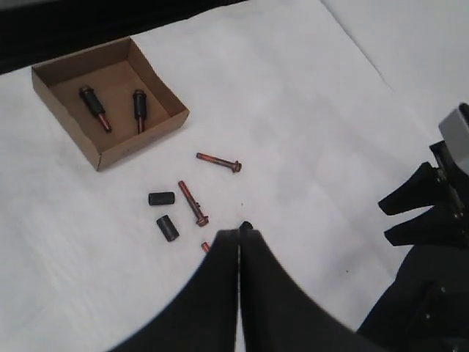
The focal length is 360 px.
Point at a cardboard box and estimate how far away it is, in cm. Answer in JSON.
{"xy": [140, 144], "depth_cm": 49.3}
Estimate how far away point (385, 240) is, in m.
0.64
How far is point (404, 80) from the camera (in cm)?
80.4
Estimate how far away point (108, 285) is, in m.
0.43
